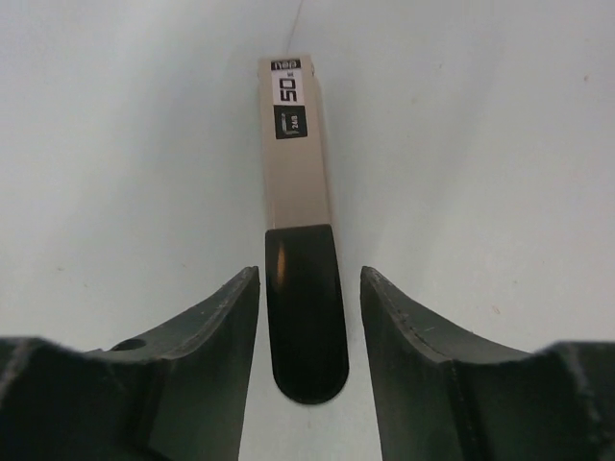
(1) whether the spot at <296, 173> is farther from the viewer than pixel <355, 382>
Answer yes or no.
Solution: No
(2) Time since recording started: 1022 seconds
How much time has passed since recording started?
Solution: 1022 seconds have passed since recording started.
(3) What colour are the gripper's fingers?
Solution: Black
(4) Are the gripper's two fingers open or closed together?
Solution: Open
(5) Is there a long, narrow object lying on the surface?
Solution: Yes, there is
(6) Estimate depth: pixel <38, 41>. I need it in centimetres.
Solution: 19.8 centimetres
(7) Is pixel <571, 288> in excess of 50 centimetres from the lens? Answer yes or no.
Solution: No
